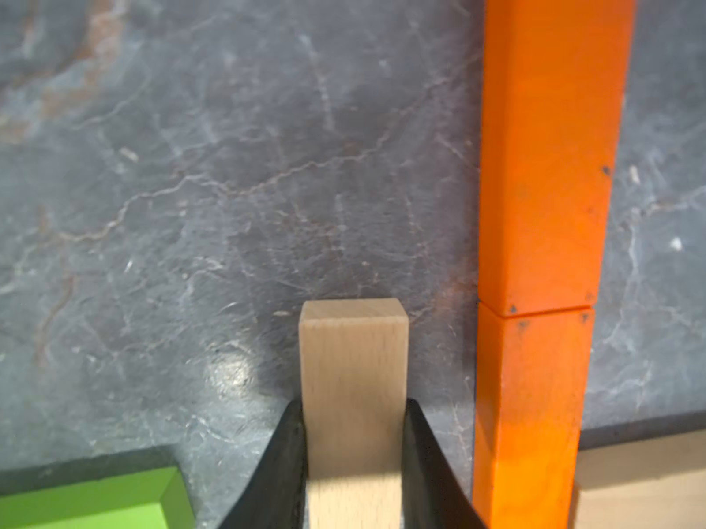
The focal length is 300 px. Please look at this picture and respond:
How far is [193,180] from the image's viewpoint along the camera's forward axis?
83 mm

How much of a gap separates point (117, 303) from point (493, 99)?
0.120m

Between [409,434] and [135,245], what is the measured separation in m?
0.091

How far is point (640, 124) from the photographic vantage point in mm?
91

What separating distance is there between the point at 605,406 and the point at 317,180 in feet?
0.453

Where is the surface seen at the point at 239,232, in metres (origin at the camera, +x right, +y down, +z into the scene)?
(-0.033, -0.009, 0.088)

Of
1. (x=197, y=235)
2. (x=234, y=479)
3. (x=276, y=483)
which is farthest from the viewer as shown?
(x=234, y=479)

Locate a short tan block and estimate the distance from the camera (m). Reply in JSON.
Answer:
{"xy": [354, 366], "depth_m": 0.081}

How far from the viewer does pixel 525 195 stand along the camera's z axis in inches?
3.06

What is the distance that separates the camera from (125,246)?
0.280ft

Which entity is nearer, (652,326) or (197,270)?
(197,270)

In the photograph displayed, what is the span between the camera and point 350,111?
0.269 feet

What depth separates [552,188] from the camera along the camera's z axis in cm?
7.7

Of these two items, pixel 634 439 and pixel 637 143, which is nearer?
pixel 637 143

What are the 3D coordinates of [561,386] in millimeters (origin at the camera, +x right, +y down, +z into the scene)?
(65, 36, 93)

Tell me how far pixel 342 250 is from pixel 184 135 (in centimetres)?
5.2

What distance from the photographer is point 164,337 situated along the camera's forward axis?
9.3 cm

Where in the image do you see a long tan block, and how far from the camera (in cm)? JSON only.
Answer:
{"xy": [673, 476], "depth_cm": 11.0}

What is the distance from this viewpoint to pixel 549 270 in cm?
8.3
